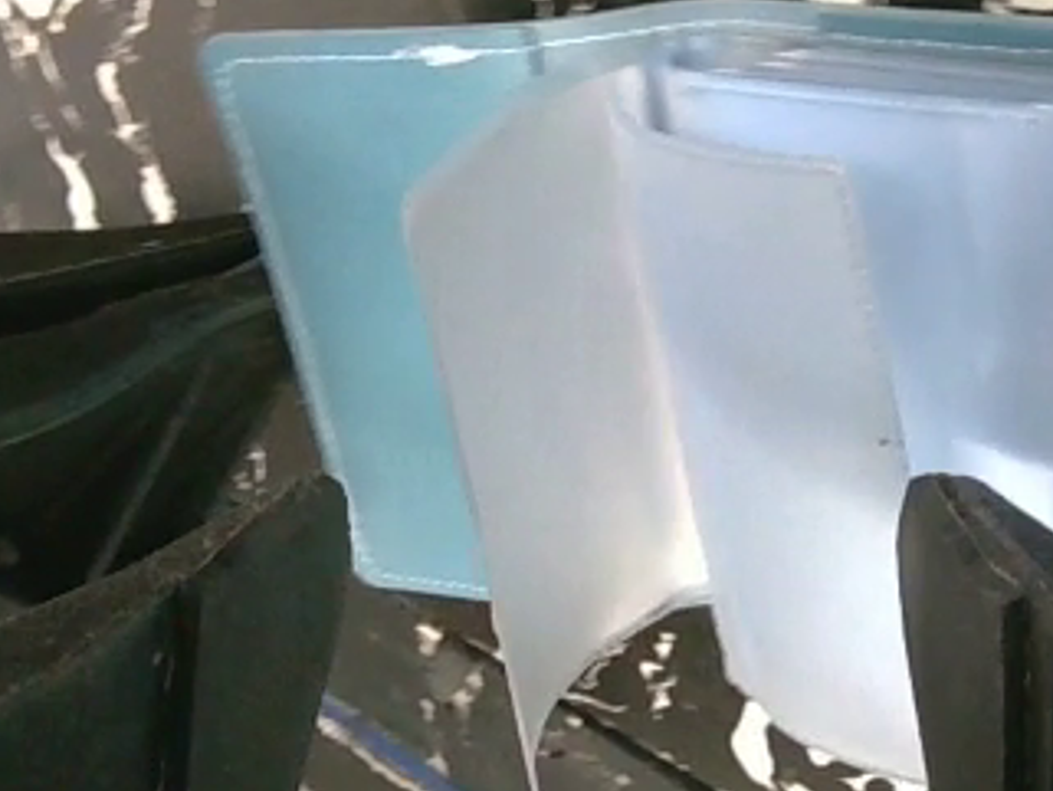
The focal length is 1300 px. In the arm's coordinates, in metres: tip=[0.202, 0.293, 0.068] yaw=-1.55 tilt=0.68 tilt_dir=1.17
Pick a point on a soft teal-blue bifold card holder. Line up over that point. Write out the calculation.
Soft teal-blue bifold card holder: at (647, 287)
Where the gripper would land: (776, 357)
Gap right in the image ≈ -0.023 m
Gap up in the image ≈ 0.000 m
Image right, in the arm's axes = (cos(yaw), sin(yaw)) = (cos(-1.55), sin(-1.55)) = (0.021, -1.000)
Image up, in the arm's axes = (-sin(yaw), cos(yaw)) = (1.000, 0.021)
Move = gap right · image right + gap up · image up = -0.023 · (0.021, -1.000) + 0.000 · (1.000, 0.021) = (0.000, 0.023) m
Goal = tip + move = (0.202, 0.293) + (0.000, 0.023) = (0.202, 0.316) m
Length of the move = √(0.000² + 0.023²) = 0.023 m
Lined up before the move (within 0.02 m)? 0.023 ≥ 0.02, so no
